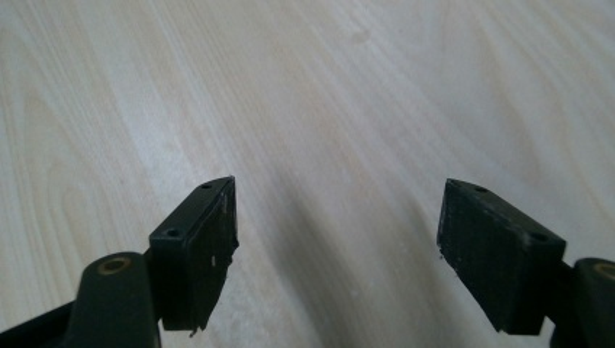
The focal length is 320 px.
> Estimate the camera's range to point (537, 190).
Approximately 11.6 centimeters.
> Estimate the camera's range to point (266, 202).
Approximately 12.6 centimeters.
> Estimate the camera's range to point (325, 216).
Approximately 12.3 centimeters.
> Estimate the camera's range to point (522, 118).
Approximately 12.1 centimeters.
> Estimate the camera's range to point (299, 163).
Approximately 12.8 centimeters.
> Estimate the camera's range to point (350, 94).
Approximately 13.0 centimeters.
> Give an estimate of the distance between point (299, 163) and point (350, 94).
Around 3.5 centimeters, point to point.
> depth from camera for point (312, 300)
About 11.8 centimeters.
